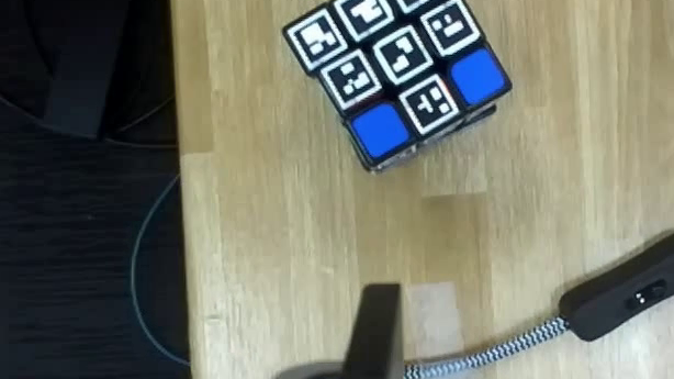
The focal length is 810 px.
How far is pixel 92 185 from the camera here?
43.58 inches

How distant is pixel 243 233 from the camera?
0.328 metres

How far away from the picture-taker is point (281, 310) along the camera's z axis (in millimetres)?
325

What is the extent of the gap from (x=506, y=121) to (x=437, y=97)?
2.42 inches

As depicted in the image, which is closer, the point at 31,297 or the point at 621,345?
the point at 621,345

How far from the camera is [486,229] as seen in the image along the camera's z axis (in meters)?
0.314

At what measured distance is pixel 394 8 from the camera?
0.265m

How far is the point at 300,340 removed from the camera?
1.062 feet

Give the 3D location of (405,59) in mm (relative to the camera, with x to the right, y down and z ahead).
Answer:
(23, -42, 264)

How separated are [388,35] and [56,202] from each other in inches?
36.53

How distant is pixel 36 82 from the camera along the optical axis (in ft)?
3.690

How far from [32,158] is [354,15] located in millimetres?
939

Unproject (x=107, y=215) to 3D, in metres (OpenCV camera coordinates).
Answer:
(-0.290, 0.035, 1.102)

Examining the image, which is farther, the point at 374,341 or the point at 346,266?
the point at 346,266

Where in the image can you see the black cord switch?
(637,287)

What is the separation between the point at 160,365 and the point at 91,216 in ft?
0.692

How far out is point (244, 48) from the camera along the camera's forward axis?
328 mm

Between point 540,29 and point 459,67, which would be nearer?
point 459,67
